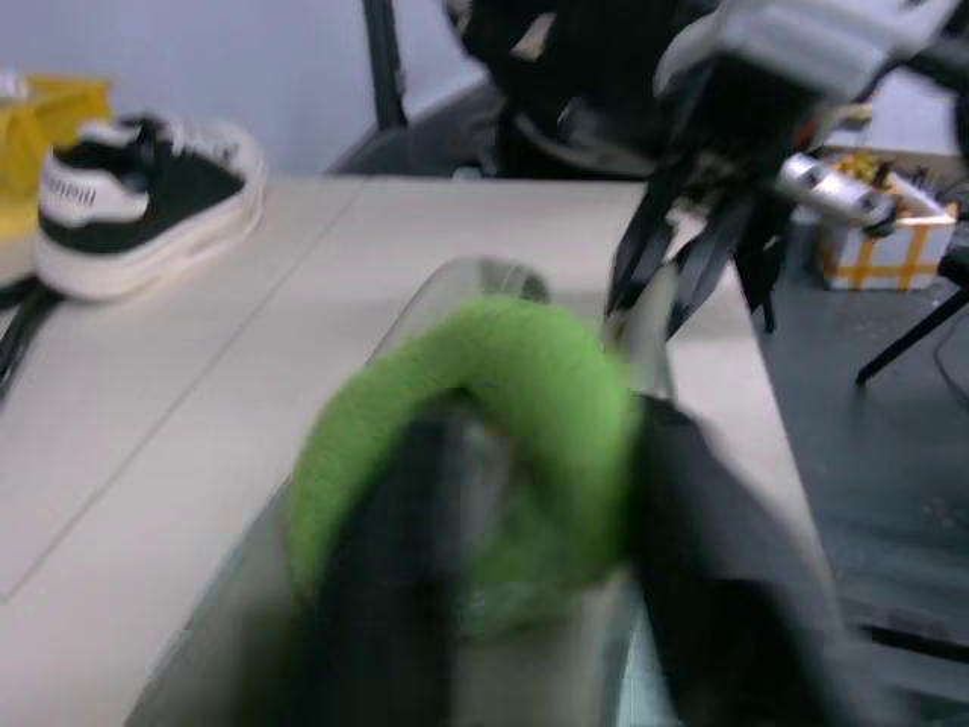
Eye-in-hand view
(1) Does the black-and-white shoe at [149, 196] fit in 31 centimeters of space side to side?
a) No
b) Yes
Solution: b) Yes
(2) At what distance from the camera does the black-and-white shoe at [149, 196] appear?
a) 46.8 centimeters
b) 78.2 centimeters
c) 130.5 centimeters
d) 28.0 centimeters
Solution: a) 46.8 centimeters
